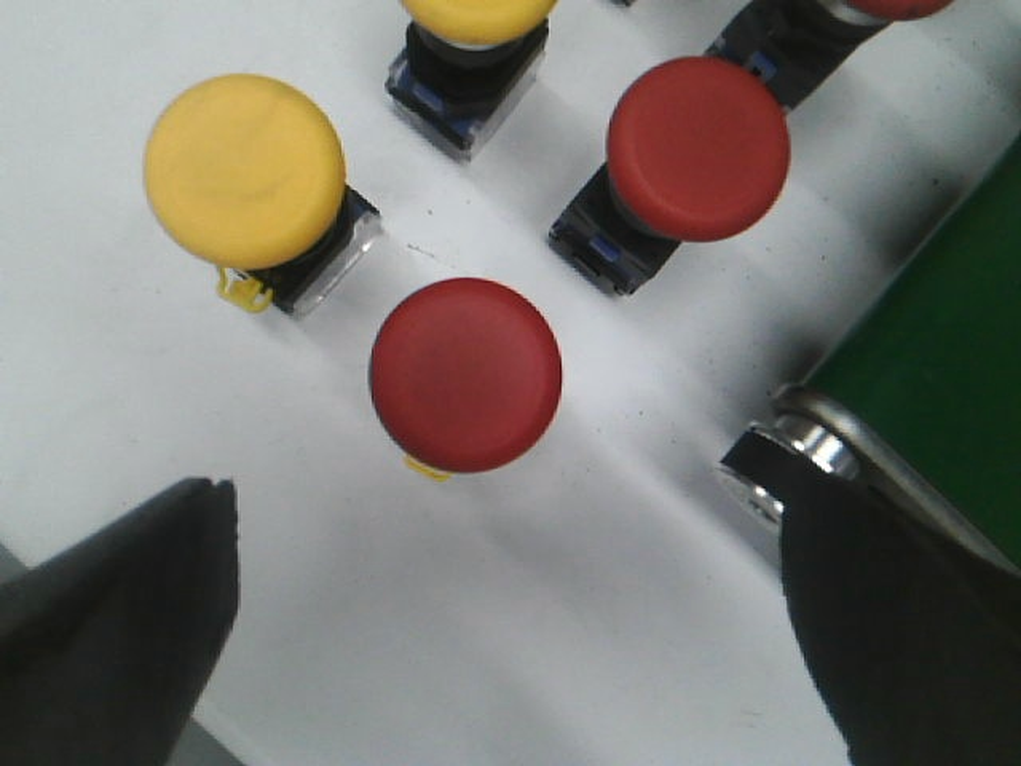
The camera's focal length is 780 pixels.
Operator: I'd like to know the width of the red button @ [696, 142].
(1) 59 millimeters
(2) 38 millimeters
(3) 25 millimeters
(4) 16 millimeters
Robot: 2
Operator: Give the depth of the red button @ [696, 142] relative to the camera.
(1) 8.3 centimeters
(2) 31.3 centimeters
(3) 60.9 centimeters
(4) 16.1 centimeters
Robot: 4
